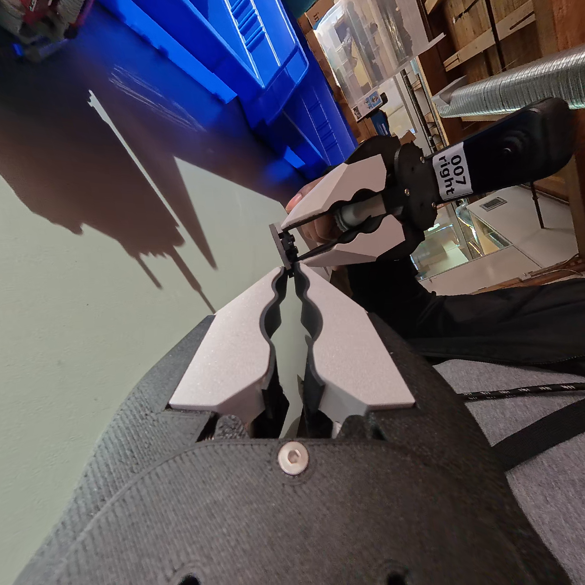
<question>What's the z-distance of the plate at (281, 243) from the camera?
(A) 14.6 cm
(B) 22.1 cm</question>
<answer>A</answer>
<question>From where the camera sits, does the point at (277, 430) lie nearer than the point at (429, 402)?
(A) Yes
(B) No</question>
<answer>B</answer>
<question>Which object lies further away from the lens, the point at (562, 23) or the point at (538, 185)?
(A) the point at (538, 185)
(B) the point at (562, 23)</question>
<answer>A</answer>
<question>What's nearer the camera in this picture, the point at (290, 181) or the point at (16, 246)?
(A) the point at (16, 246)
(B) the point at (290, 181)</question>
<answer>A</answer>
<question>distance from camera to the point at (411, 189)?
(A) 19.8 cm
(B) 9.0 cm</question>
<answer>A</answer>
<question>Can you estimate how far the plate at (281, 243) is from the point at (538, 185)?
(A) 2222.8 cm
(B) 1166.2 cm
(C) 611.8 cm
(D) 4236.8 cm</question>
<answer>C</answer>
